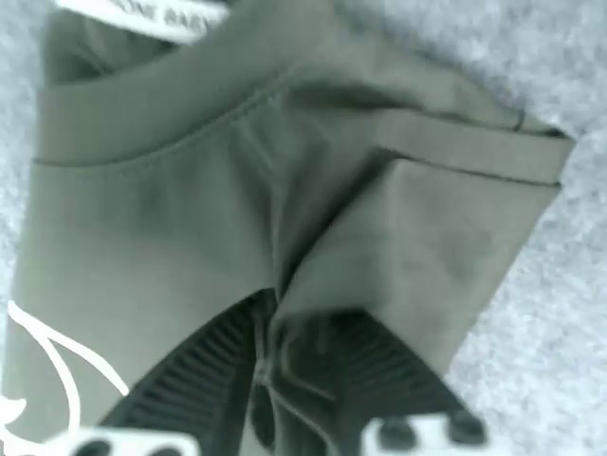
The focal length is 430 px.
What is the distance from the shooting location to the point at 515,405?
0.507 feet

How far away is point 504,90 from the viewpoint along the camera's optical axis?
120 mm

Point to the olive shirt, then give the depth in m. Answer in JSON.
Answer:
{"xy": [191, 218], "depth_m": 0.125}

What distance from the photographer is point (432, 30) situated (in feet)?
0.384

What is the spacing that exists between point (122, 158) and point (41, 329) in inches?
2.52

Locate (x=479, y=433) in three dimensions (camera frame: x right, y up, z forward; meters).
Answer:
(0.031, -0.036, 0.076)

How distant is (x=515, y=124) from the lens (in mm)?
116

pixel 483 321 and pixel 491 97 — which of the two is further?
pixel 483 321

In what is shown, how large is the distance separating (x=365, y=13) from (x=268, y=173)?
49 millimetres

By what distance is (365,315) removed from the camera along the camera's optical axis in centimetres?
11.7

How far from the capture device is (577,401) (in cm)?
15.2

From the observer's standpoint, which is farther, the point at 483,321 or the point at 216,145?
the point at 483,321

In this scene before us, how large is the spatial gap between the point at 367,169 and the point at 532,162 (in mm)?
45

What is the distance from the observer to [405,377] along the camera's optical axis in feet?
0.303

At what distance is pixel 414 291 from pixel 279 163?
5.4cm

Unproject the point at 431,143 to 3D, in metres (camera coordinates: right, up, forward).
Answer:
(0.035, 0.023, 0.116)

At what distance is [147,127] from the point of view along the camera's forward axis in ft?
0.383
